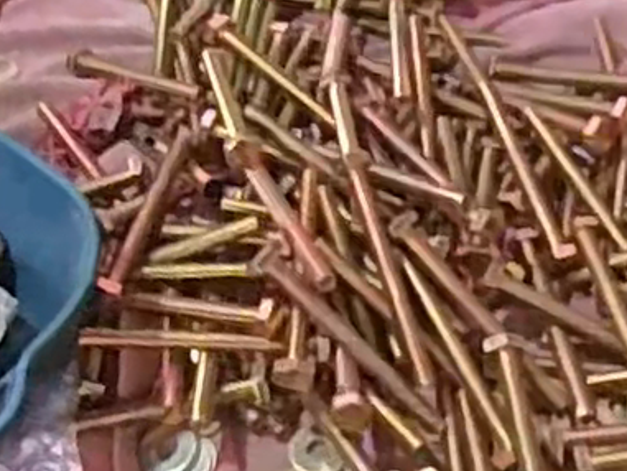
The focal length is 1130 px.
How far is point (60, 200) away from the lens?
465 millimetres

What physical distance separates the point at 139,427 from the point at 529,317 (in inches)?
7.07

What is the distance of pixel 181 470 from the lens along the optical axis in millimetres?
463

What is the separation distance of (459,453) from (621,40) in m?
0.283

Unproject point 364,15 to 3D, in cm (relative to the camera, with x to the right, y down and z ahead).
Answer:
(2.9, -12.4, 63.8)

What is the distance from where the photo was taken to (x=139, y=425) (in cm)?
48.4

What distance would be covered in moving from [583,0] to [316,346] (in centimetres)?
29.5

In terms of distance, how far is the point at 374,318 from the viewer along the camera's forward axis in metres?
0.486

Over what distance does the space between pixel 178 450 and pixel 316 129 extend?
0.184 metres

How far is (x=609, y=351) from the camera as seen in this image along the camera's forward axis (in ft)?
1.616

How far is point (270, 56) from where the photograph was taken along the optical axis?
0.606m

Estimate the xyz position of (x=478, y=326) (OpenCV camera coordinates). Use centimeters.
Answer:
(7.0, 3.9, 48.8)

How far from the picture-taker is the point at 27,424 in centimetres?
46.4

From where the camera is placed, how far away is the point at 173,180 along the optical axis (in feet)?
1.736

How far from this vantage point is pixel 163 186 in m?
0.521

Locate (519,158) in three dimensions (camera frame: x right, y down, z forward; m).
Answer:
(0.098, -0.037, 0.543)
